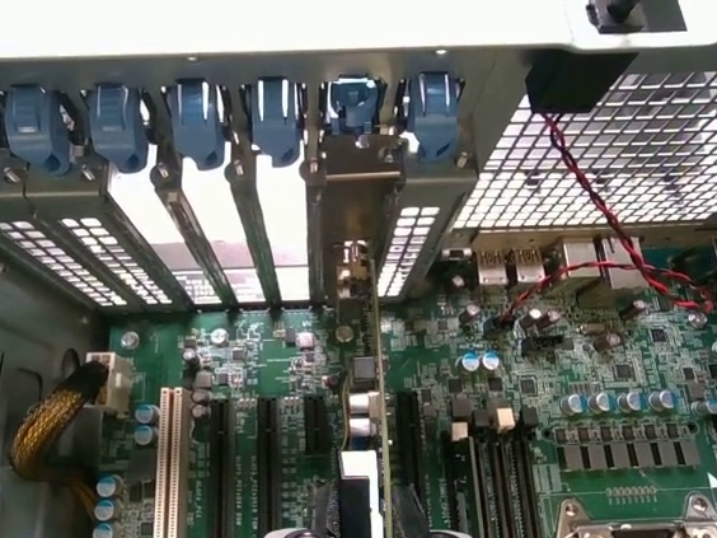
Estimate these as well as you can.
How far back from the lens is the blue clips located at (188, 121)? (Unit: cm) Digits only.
12.2
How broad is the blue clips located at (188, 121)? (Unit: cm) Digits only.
1.2
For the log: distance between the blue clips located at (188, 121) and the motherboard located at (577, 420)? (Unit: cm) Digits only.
20.3
